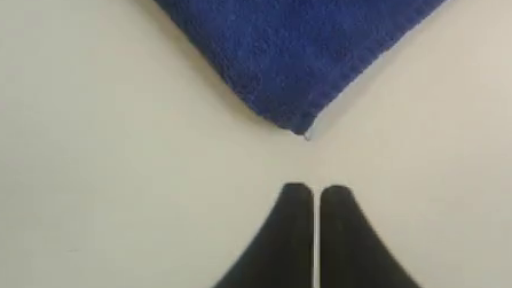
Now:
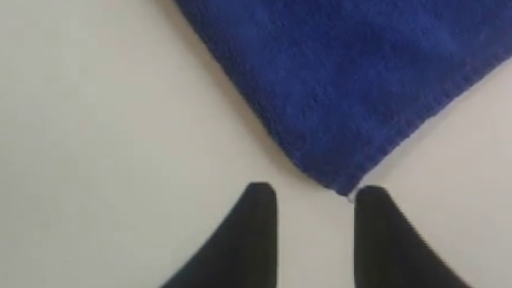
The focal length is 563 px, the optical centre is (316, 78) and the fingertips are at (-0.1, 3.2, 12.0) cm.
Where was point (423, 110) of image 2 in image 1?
[376, 46]
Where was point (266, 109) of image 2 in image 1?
[217, 55]
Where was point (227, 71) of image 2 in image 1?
[174, 19]
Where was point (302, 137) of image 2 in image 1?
[255, 78]
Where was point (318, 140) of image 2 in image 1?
[271, 81]
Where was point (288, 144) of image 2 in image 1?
[241, 88]
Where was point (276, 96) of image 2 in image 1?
[226, 41]
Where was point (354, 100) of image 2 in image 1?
[307, 39]
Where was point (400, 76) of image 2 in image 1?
[352, 13]
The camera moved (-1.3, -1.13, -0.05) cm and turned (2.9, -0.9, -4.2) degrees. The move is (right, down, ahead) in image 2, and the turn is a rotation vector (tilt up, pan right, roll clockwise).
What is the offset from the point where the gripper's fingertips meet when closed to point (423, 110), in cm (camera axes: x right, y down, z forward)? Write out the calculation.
Match in image 1: (376, 46)
Lens distortion: small
With the camera's turn undone = (376, 46) rotated by (-2.9, 0.9, 4.2) degrees = (386, 79)
Parallax in x = 386 − 423 = -37 px
Pixels from centre = 386 − 316 = 70 px
Depth = (focal length × move right − pixels from centre × move ahead) / parallax = (563 × (-1.3) − 70 × (-0.05)) / (-37) = (-731.9 − (-3.5)) / (-37) = -728.4 / (-37) = 19.7 cm
Right of the camera = (x − centre x) × depth / focal length = (423 − 316) × 19.7 / 563 = 3.7 cm
Down from the camera = (y − centre y) × depth / focal length = (110 − 78) × 19.7 / 563 = 1.1 cm
Offset = (right, down, depth) − fingertips = (3.7, 1.1, 19.7) − (-0.1, 3.2, 12.0) = (3.8, -2.1, 7.7) cm
Between the fingers? no
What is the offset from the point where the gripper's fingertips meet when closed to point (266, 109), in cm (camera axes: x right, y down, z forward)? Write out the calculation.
Match in image 1: (217, 55)
Lens distortion: small
With the camera's turn undone = (217, 55) rotated by (-2.9, 0.9, 4.2) degrees = (227, 77)
Parallax in x = 227 − 266 = -39 px
Pixels from centre = 227 − 316 = -89 px
Depth = (focal length × move right − pixels from centre × move ahead) / parallax = (563 × (-1.3) − (-89) × (-0.05)) / (-39) = (-731.9 − 4.45) / (-39) = -736.35 / (-39) = 18.9 cm
Right of the camera = (x − centre x) × depth / focal length = (266 − 316) × 18.9 / 563 = -1.7 cm
Down from the camera = (y − centre y) × depth / focal length = (109 − 78) × 18.9 / 563 = 1.0 cm
Offset = (right, down, depth) − fingertips = (-1.7, 1.0, 18.9) − (-0.1, 3.2, 12.0) = (-1.6, -2.2, 6.9) cm
Between the fingers? no
